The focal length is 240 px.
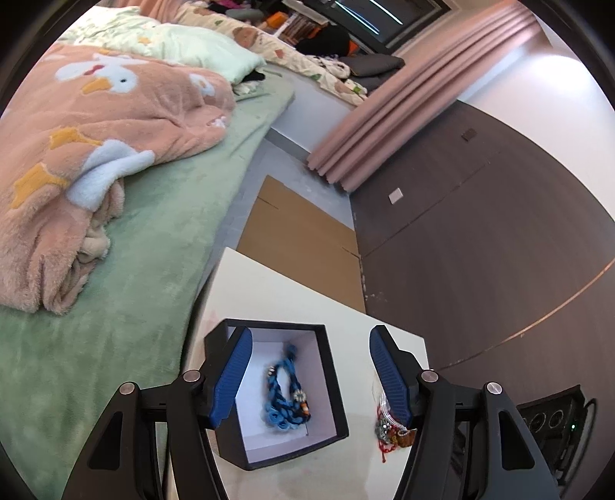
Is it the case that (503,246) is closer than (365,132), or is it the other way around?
(503,246)

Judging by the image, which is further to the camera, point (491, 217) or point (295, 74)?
point (295, 74)

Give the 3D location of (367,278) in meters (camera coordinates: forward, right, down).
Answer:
(1.241, 0.311, 0.058)

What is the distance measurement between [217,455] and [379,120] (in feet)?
5.25

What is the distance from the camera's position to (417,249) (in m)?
1.03

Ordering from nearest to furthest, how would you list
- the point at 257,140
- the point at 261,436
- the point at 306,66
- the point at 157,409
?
the point at 157,409, the point at 261,436, the point at 257,140, the point at 306,66

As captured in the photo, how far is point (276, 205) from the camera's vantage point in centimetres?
115.3

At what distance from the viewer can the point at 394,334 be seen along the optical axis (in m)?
0.40

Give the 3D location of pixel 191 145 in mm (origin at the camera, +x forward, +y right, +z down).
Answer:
(298, -183, -189)

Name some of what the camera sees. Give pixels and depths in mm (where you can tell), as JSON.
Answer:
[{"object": "blue braided bracelet", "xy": [286, 392]}, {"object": "tabletop", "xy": [268, 292], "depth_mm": 281}, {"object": "black box", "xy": [330, 384], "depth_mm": 203}]

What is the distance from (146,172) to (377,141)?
1.45m

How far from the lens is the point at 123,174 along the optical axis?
6.71 inches

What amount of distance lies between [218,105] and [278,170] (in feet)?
3.23

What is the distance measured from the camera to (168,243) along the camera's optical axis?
0.23 m

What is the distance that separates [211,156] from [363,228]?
4.030ft

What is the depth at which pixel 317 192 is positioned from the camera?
1504 mm

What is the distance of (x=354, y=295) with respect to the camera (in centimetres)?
115.8

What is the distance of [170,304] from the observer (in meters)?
0.20
